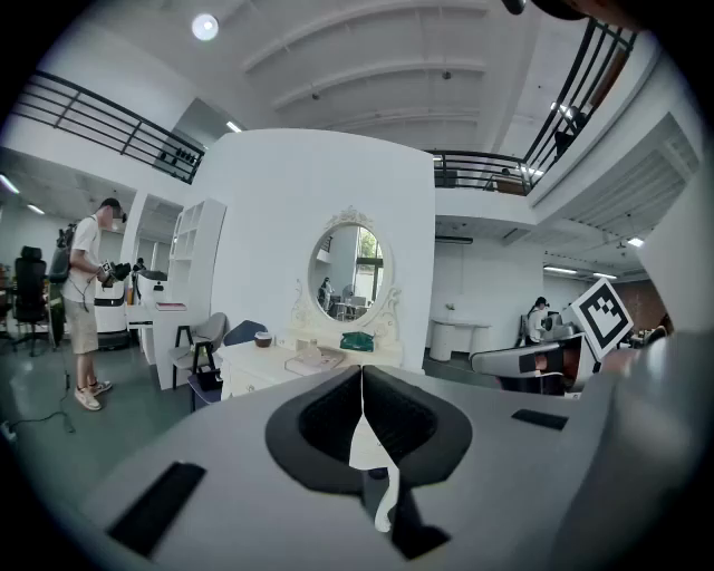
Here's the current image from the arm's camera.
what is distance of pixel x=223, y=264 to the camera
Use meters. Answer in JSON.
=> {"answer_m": 1.39}
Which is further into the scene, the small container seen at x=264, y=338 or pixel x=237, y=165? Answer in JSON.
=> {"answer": "pixel x=237, y=165"}
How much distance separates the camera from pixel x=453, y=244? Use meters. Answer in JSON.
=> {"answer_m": 3.07}
